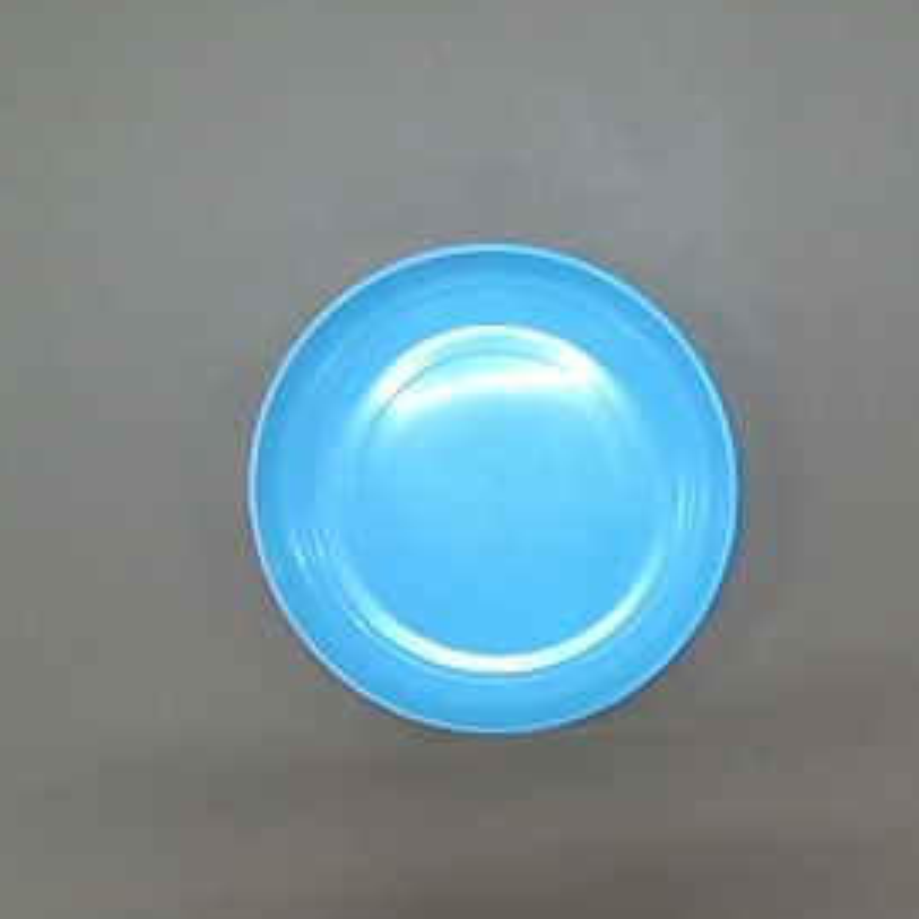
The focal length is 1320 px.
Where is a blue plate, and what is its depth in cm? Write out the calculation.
Position in the image: (496, 483)
Endpoints: (252, 488), (737, 488)
Span in pixels = 737 - 252 = 485 px
Real span ≈ 19.6 cm
Distance from the camera = focal length · real span / span in pixels = 1320 · 19.6 / 485 = 53.3 cm
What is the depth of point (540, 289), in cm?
53.1
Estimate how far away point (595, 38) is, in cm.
52.7
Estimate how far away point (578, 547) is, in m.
0.551
